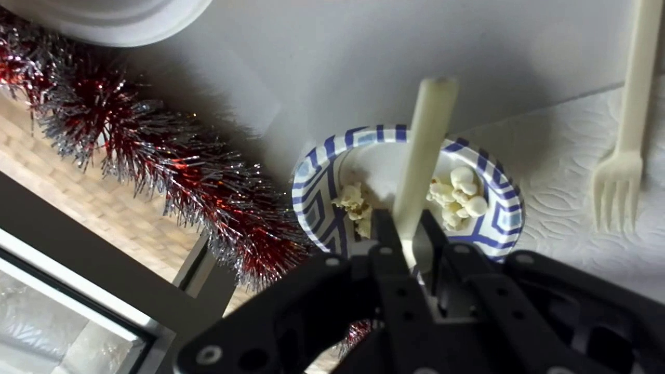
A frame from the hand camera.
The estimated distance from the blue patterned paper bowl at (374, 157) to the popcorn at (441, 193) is 5.1 centimeters.
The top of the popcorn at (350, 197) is 2.2 centimeters above the table.
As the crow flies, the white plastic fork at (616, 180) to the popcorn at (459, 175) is 9.1 centimeters.
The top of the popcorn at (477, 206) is 2.3 centimeters above the table.
